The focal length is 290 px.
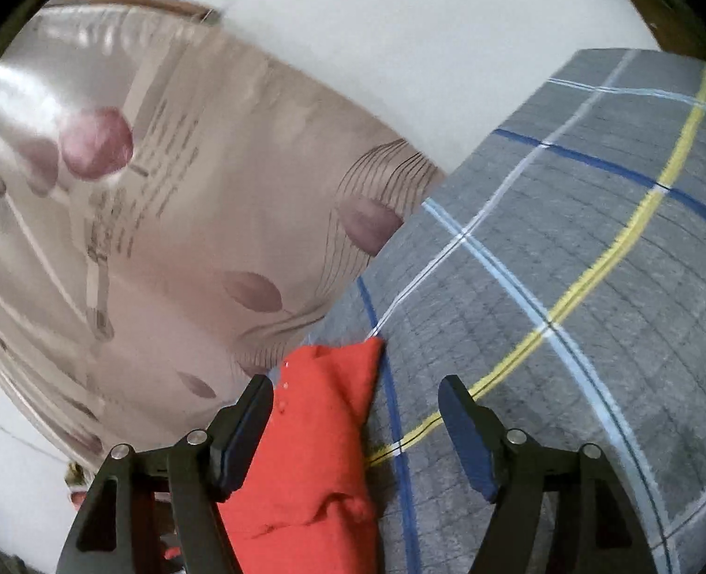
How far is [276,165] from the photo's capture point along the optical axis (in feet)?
0.84

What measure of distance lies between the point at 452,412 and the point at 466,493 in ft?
0.16

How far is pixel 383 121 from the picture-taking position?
236mm

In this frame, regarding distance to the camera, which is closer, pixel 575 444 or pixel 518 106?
pixel 575 444

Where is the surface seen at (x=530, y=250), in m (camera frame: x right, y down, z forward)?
(0.099, -0.022, 0.138)

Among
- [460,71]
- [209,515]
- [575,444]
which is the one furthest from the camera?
[460,71]

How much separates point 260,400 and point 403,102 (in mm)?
263

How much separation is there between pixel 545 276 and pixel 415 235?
143mm

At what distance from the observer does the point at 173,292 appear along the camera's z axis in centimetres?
31.1

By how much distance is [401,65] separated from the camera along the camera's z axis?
206mm

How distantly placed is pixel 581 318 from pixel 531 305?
3.1 cm

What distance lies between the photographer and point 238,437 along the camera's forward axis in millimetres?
70

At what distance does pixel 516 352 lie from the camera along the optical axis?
0.12 meters

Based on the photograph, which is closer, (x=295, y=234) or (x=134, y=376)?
(x=295, y=234)

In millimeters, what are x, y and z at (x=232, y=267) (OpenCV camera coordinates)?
(-133, -23, 299)

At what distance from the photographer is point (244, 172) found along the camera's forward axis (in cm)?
25.4

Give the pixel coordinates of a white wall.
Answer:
[402,57]

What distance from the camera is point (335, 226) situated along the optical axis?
0.971 feet
